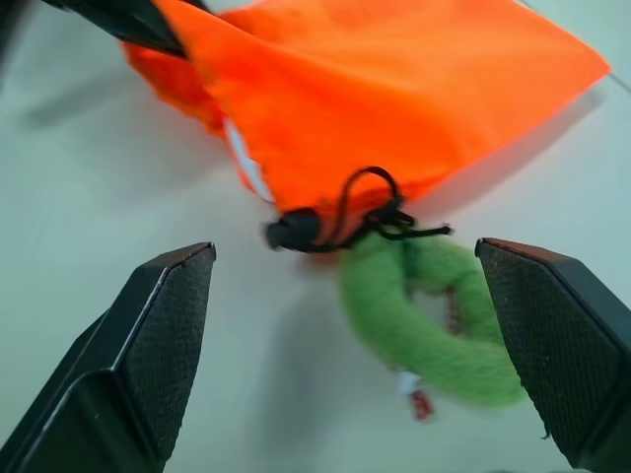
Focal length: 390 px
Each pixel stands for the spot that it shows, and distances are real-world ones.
If I drew a straight line from pixel <520, 130> to pixel <323, 237>, how long would it be?
About 11.8 centimetres.
Would you say pixel <520, 130> is behind pixel <438, 280>, depth-wise, from the camera's view?
Yes.
How far is pixel <323, 237> from me, looking through this camera?
About 13.9 centimetres.
How far back from the lens is pixel <69, 95>?
About 19.0 centimetres.
Let me know the depth of pixel <270, 414>.
About 12.4 centimetres.
Please report the distance between the lens and pixel <403, 387>.
About 13.2 centimetres.
How far off is pixel <311, 336> from whoever took this picture?
About 13.9 centimetres.
